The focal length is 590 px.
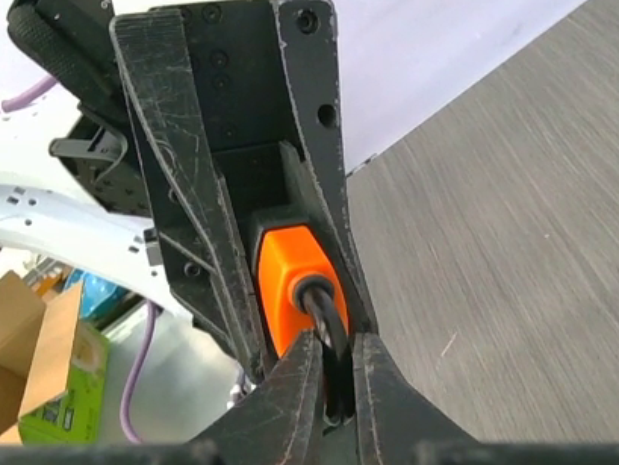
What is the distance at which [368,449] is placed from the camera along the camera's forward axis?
0.245ft

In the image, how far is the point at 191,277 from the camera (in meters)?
0.23

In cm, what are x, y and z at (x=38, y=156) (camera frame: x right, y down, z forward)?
(-17.1, -4.7, 38.9)

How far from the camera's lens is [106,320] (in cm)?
95.8

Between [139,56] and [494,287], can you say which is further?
[494,287]

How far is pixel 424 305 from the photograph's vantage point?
1.785 feet

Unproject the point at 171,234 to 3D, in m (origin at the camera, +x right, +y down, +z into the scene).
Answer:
(-0.050, 0.001, 0.220)

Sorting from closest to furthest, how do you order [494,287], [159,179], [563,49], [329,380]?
[329,380]
[159,179]
[494,287]
[563,49]

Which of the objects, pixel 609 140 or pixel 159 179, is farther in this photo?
pixel 609 140

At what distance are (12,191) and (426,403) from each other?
1.585 ft

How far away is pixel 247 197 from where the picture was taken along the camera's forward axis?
22.7 cm

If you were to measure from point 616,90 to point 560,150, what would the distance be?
77 mm

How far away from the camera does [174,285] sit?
229 mm

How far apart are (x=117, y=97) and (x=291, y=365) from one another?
0.22m

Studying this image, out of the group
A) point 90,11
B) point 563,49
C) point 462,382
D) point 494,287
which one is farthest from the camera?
point 563,49

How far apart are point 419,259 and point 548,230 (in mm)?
131

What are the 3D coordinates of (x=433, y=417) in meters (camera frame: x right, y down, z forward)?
(0.019, 0.028, 0.086)

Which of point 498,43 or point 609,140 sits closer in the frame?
point 609,140

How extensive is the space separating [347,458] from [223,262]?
14.40 inches

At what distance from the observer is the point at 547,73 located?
62.0 centimetres

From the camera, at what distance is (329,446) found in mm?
517

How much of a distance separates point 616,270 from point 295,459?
427 millimetres

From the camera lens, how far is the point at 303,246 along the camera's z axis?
0.570ft
